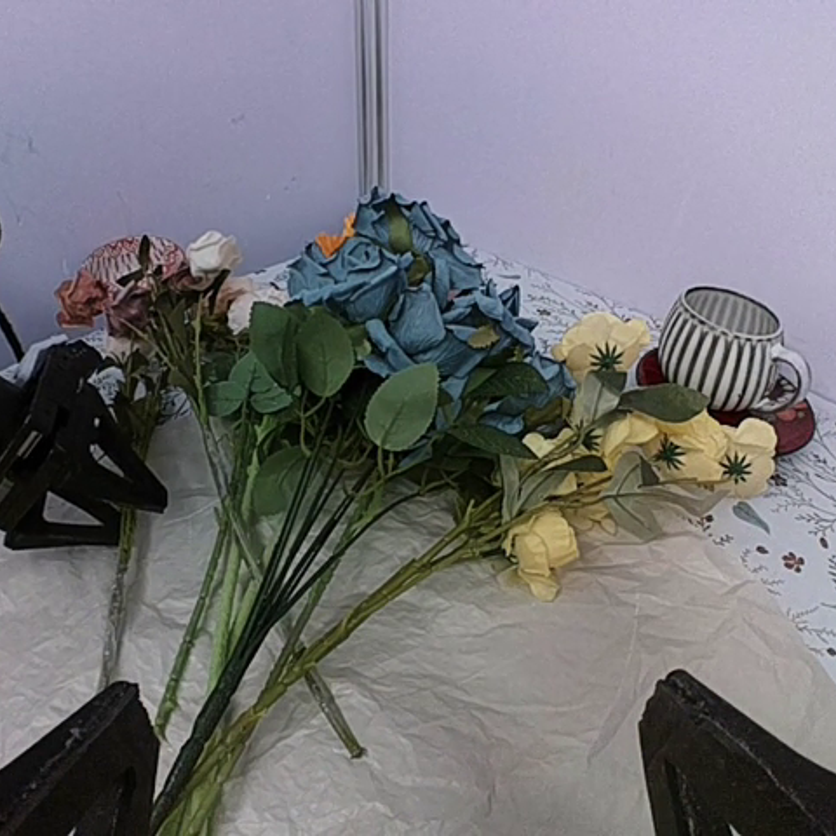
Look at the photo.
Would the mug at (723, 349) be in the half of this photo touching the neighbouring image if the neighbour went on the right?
yes
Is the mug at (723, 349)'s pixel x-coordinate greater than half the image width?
yes
